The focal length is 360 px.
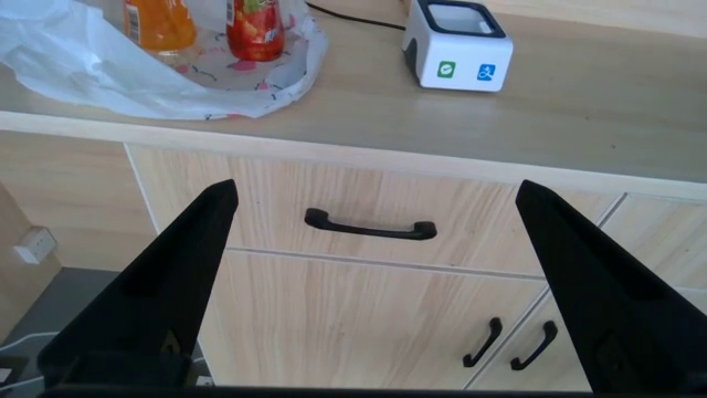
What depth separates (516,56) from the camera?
508mm

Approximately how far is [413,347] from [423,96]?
35.0 centimetres

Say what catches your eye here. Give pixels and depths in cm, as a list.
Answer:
- drawers [365,289]: 43.8 cm

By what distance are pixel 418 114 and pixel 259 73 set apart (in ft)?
0.558

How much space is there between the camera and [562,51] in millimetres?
544

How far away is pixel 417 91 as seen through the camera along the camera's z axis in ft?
1.293

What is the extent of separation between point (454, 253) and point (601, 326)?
1.005 feet

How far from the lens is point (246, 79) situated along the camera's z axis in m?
0.367

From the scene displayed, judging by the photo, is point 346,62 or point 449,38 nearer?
point 449,38

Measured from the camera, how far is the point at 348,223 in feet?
1.196

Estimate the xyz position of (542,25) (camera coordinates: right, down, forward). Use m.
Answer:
(0.319, -0.313, 0.617)

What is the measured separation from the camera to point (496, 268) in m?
0.404

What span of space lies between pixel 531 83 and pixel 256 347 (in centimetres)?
52.5

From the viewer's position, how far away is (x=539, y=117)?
38.3cm

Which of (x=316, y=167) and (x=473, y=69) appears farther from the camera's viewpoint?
(x=473, y=69)

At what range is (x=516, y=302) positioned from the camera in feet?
1.460

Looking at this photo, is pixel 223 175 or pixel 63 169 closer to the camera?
pixel 223 175

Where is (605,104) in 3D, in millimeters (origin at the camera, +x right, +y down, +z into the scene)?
(294, -124, 427)
